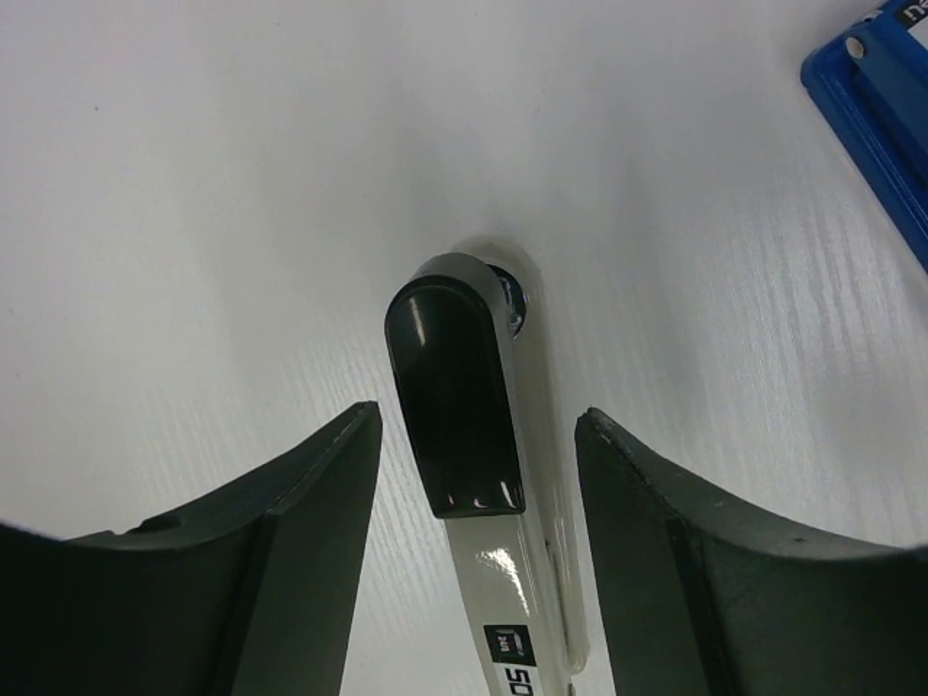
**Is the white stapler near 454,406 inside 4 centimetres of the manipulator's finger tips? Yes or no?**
yes

